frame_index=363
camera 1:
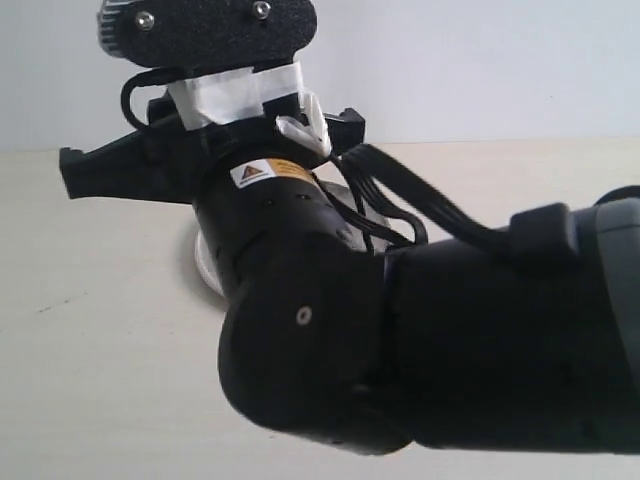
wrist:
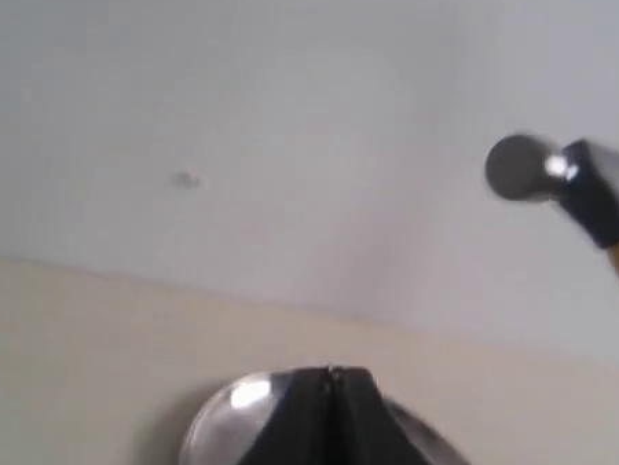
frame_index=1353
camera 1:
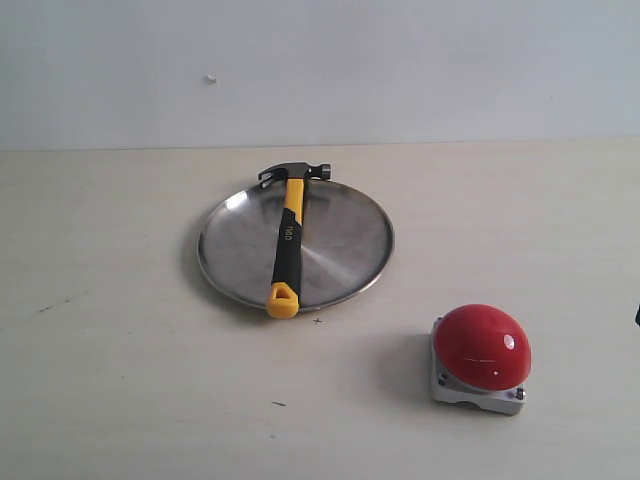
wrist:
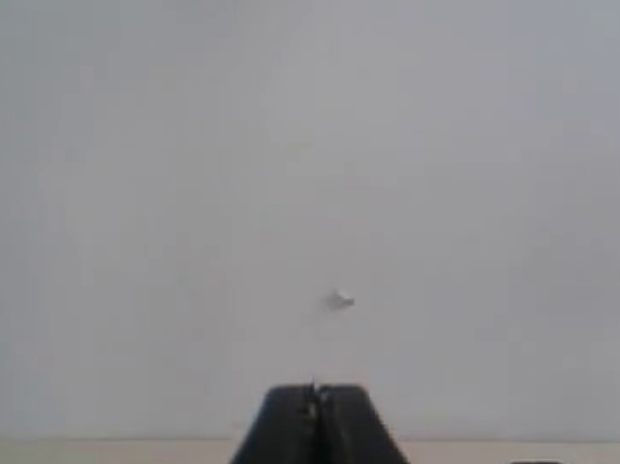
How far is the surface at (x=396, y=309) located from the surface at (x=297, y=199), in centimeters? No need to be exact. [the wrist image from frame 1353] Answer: The distance is about 13cm.
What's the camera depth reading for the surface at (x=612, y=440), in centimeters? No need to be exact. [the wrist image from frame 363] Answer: The camera is 71cm from the surface at (x=612, y=440).
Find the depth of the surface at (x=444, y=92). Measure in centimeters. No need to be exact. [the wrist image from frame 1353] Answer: Estimated at 66cm.
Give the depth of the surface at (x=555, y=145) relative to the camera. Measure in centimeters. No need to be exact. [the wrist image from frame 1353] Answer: It's about 68cm away.
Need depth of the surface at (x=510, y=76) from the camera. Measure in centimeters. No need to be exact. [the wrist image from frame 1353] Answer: 66cm.
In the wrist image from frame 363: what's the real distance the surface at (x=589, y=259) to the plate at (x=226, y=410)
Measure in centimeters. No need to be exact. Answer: roughly 46cm
